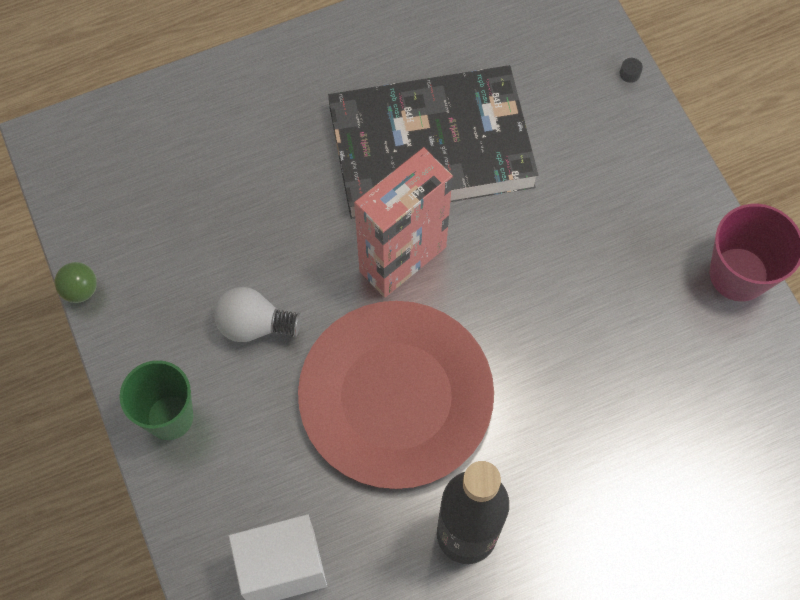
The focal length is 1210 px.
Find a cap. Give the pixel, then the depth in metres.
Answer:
[631, 70], 1.368 metres

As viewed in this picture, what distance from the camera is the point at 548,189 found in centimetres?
132.9

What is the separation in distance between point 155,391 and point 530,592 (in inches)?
16.58

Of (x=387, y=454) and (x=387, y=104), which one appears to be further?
(x=387, y=104)

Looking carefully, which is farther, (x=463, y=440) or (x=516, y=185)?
(x=516, y=185)

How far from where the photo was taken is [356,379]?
4.080 feet

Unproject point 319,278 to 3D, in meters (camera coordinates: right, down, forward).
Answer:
(-0.086, -0.023, 1.289)

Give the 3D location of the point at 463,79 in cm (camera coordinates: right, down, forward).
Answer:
(7.1, -24.5, 134.6)

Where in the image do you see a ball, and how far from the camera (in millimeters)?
(75, 282), 1243 millimeters

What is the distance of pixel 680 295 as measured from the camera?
1.283 meters

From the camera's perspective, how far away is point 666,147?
1349 mm

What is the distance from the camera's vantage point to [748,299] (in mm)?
1272

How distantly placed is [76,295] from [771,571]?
29.49 inches

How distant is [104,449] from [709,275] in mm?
1163

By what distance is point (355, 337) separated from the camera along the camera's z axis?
4.112 feet

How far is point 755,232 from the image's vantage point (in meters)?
1.269

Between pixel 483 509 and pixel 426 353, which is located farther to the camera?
pixel 426 353

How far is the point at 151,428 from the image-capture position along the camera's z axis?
114.6 cm

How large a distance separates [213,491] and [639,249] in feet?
1.695
